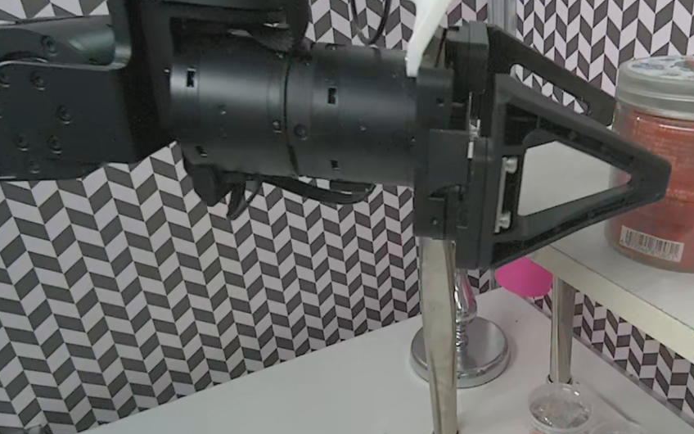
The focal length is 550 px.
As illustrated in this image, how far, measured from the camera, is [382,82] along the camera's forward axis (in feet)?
0.76

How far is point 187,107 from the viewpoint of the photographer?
247mm

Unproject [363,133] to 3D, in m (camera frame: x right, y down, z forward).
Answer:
(0.010, -0.031, 0.234)

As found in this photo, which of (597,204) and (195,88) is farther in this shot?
(195,88)

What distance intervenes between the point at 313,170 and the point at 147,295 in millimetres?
588

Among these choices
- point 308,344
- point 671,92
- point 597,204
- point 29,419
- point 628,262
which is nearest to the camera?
point 597,204

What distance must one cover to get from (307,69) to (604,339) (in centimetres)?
66.8

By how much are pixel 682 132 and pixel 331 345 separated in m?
0.66

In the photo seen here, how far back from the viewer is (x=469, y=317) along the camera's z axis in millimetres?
770

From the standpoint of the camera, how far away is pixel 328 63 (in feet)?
0.78

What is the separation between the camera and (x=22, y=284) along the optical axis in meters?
0.72

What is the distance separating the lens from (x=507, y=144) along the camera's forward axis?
0.19 meters

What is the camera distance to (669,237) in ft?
0.82

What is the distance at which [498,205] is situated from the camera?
200mm

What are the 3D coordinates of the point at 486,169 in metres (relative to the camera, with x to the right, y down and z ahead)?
(0.052, -0.016, 0.194)

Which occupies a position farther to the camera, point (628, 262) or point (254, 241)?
point (254, 241)

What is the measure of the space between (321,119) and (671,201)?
0.554ft

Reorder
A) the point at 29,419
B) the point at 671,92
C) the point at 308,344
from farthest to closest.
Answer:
the point at 308,344 > the point at 29,419 > the point at 671,92

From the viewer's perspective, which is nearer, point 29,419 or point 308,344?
point 29,419

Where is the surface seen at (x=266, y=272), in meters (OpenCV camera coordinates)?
(-0.107, 0.080, 0.823)

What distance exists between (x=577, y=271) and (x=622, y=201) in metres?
0.07

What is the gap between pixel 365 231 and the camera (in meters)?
0.86

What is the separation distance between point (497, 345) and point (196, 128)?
0.63 metres
